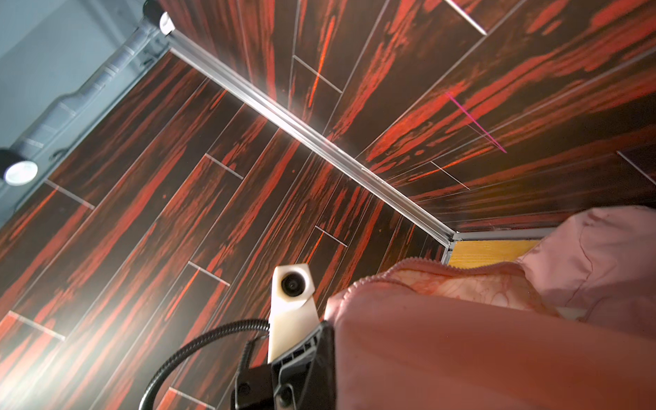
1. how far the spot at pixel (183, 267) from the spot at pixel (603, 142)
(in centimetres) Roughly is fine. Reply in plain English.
The spot at pixel (183, 267) and the spot at pixel (603, 142) sit about 77 centimetres from each other.
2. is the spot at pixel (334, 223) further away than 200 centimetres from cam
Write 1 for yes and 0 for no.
0
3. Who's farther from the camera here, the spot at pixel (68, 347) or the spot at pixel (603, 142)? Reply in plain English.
Of the spot at pixel (68, 347) and the spot at pixel (603, 142), the more remote from the camera is the spot at pixel (68, 347).
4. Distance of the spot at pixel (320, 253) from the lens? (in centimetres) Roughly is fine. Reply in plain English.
In this image, the depth of the spot at pixel (320, 253) is roughly 65 centimetres.
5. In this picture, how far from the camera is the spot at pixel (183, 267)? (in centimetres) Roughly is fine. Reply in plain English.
The spot at pixel (183, 267) sits 57 centimetres from the camera.
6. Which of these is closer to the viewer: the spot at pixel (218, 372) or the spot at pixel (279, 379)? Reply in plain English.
Measured from the camera, the closer of the spot at pixel (218, 372) and the spot at pixel (279, 379) is the spot at pixel (279, 379).
